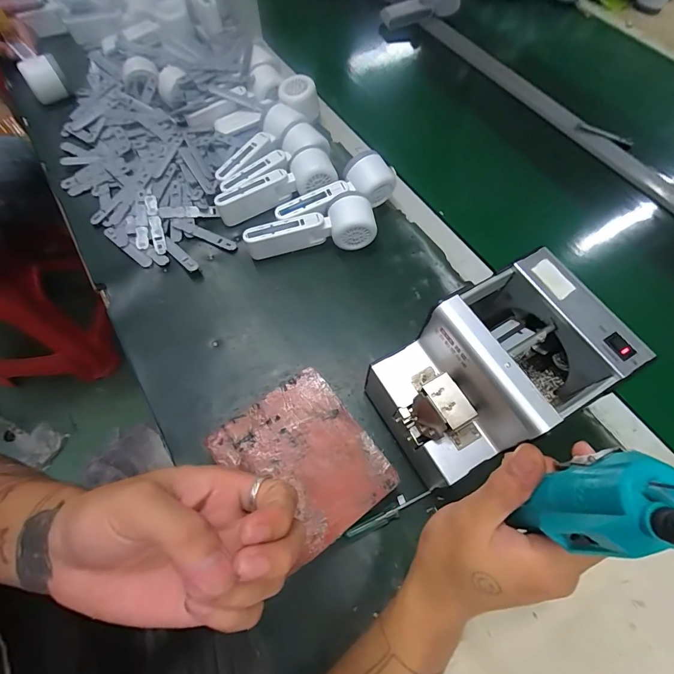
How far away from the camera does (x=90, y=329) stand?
103.5 cm

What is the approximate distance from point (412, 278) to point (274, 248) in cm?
18.2

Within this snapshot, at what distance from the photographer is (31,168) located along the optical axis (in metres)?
0.57

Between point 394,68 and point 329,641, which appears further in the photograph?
point 394,68

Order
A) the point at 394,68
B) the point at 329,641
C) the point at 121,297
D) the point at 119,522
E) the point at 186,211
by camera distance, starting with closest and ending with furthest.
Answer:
the point at 119,522, the point at 329,641, the point at 121,297, the point at 186,211, the point at 394,68

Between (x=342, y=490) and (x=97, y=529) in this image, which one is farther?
(x=342, y=490)

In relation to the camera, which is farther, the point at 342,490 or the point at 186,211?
the point at 186,211

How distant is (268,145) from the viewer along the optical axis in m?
0.53

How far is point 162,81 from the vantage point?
58.2 cm

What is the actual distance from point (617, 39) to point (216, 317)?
3.377ft

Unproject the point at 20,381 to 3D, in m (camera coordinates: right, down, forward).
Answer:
(-1.003, 0.139, 1.184)

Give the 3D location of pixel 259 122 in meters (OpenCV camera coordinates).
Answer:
(-0.116, -0.320, 0.557)

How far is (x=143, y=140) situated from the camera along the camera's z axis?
22.40 inches

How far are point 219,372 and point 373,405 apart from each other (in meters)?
0.18

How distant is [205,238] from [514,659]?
1.822 ft

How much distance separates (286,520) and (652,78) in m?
1.11

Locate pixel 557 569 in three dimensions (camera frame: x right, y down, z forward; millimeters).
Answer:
(122, 129, 207)

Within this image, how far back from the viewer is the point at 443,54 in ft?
3.62

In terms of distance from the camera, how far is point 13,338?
3.354 feet

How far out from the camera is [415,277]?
0.48 meters

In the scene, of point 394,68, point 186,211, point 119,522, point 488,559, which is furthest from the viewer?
point 394,68

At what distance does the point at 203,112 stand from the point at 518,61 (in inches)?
34.35

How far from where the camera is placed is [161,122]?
1.888 ft
